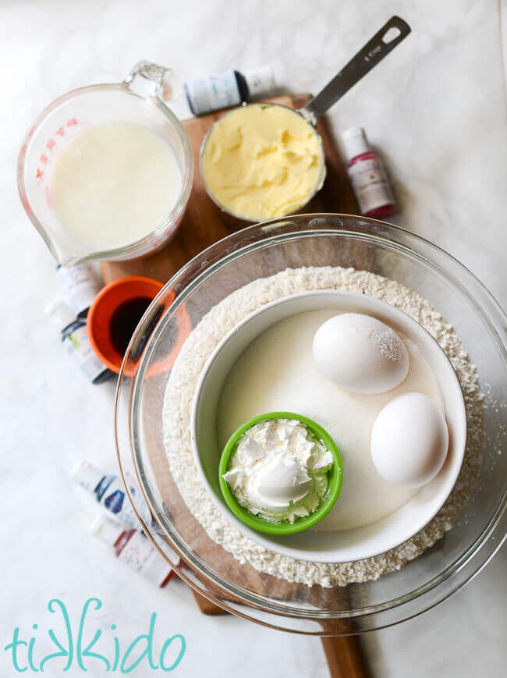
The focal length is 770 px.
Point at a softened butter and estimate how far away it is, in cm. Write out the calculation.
Position in the image: (262, 161)
Edges: (201, 169), (323, 154)
Span in pixels = sqrt((323 - 201)^2 + (169 - 154)^2) = 123 px
Actual span ≈ 8.6 cm
Depth = focal length * actual span / span in pixels = 770 * 8.6 / 123 = 53.8 cm
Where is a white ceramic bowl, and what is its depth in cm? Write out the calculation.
Position in the image: (331, 538)
Edges: (240, 323), (416, 531)
Span in pixels = sqrt((416 - 240)^2 + (531 - 323)^2) = 272 px
Actual span ≈ 15.9 cm
Depth = focal length * actual span / span in pixels = 770 * 15.9 / 272 = 45.0 cm
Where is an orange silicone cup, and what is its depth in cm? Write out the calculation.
Position in the image: (109, 308)
Edges: (95, 352), (135, 275)
Span in pixels = sqrt((135 - 95)^2 + (352 - 275)^2) = 87 px
Actual span ≈ 6.1 cm
Depth = focal length * actual span / span in pixels = 770 * 6.1 / 87 = 54.0 cm
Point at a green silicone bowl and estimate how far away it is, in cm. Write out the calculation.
Position in the image: (298, 521)
Edges: (220, 488), (342, 471)
Span in pixels = sqrt((342 - 220)^2 + (488 - 471)^2) = 123 px
Actual span ≈ 6.9 cm
Depth = focal length * actual span / span in pixels = 770 * 6.9 / 123 = 43.2 cm
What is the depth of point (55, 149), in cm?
54.9
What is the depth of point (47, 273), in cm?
60.2
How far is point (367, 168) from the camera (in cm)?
55.6
